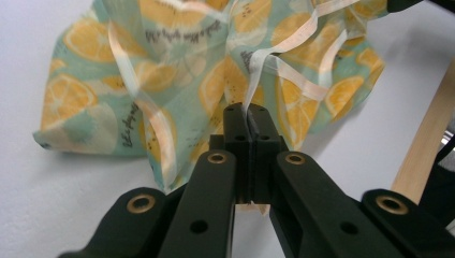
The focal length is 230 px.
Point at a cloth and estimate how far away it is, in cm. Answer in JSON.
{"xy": [161, 60], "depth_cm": 13.4}
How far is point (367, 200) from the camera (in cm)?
6.0
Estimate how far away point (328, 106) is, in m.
0.19
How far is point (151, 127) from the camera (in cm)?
13.9
